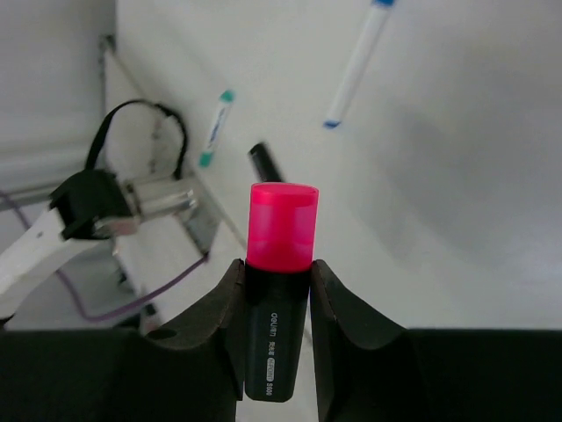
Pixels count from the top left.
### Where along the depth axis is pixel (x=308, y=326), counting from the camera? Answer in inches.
15.5

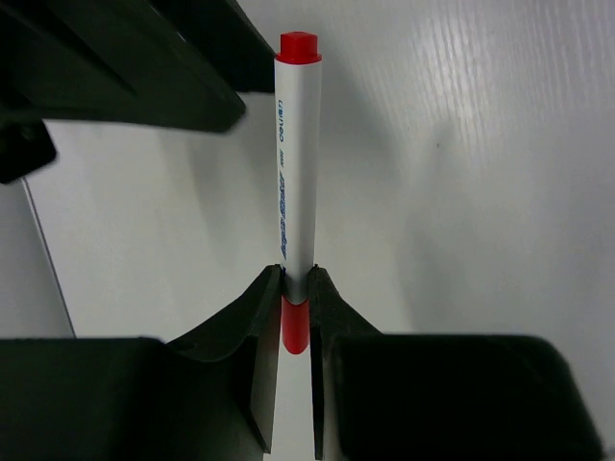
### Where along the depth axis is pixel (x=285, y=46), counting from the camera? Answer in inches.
3.4

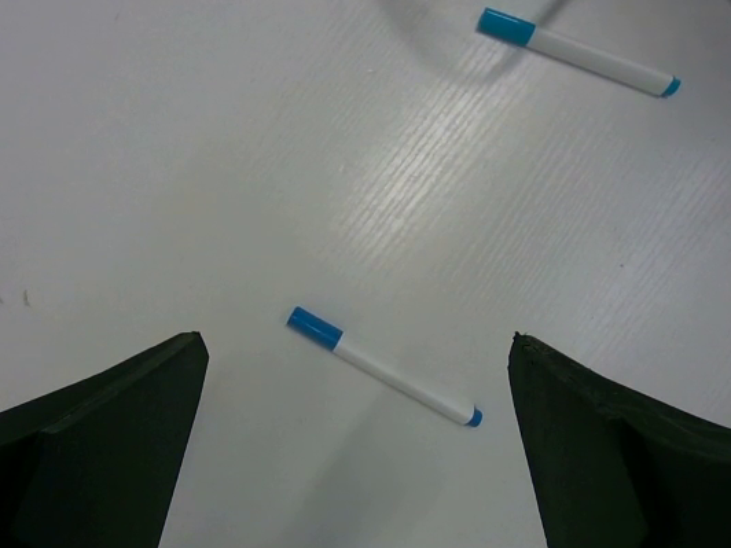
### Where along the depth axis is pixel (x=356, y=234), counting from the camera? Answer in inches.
12.1

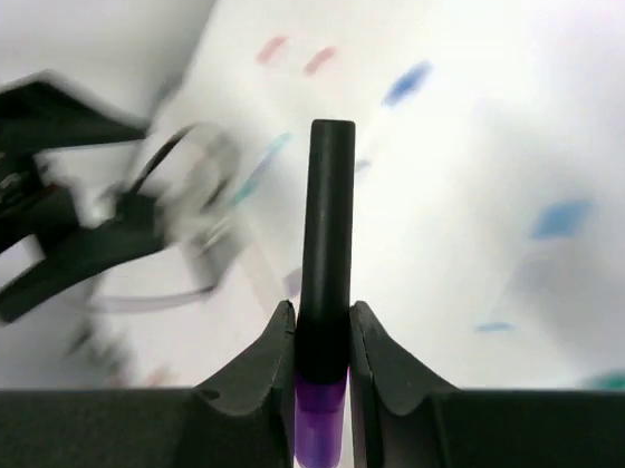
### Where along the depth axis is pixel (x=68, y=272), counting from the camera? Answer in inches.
12.2

